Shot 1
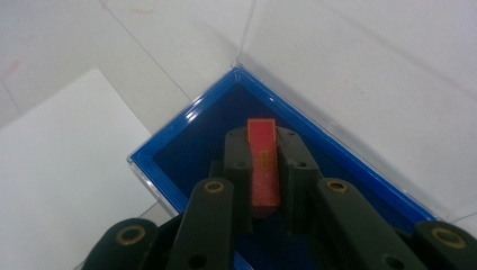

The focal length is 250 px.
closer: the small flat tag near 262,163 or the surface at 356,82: The small flat tag near 262,163
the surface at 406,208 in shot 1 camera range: 11.5 cm
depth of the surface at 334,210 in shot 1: 6.0 cm
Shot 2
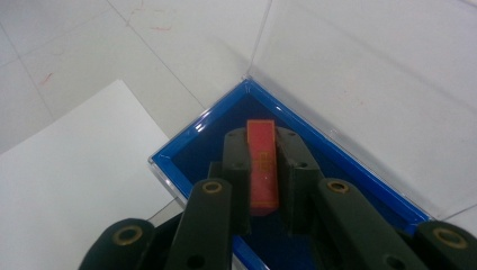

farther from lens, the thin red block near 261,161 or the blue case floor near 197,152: The blue case floor
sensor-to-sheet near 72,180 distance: 16.0 cm
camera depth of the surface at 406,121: 16.4 cm
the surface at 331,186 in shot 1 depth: 7.2 cm
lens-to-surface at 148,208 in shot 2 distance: 14.9 cm
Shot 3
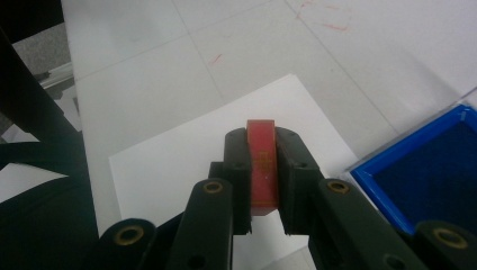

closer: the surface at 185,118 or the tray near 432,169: The tray near 432,169
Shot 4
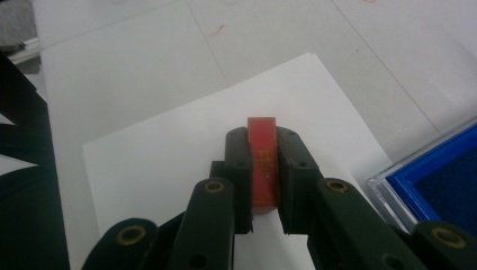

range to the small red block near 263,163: 9.1 cm
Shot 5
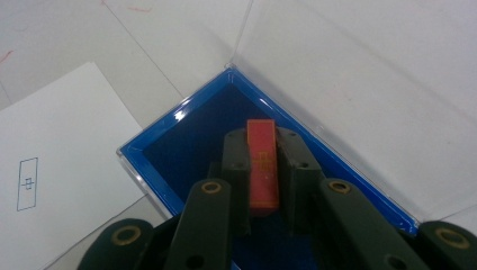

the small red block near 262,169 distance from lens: 9.0 cm
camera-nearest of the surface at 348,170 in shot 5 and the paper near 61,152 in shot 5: The surface at 348,170 in shot 5
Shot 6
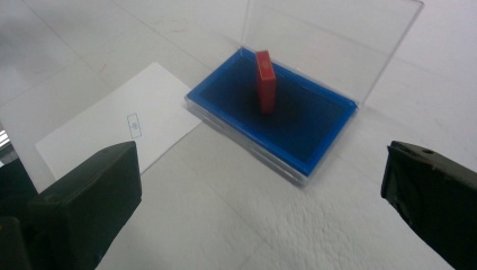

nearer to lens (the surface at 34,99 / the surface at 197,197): The surface at 197,197
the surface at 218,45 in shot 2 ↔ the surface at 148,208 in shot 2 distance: 13.7 cm
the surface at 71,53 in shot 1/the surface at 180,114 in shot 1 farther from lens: The surface at 71,53 in shot 1
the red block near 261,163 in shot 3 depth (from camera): 9.1 cm
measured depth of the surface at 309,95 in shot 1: 15.9 cm
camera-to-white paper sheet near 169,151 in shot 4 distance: 13.5 cm
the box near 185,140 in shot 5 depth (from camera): 13.4 cm
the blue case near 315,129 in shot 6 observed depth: 20.3 cm
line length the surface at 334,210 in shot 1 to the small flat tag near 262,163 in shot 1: 3.5 cm
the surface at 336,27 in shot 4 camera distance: 16.0 cm
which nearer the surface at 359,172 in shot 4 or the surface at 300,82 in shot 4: The surface at 359,172 in shot 4
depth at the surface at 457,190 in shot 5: 14.1 cm
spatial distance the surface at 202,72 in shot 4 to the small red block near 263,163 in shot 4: 8.5 cm
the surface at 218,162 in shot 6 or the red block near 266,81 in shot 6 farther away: The surface at 218,162 in shot 6
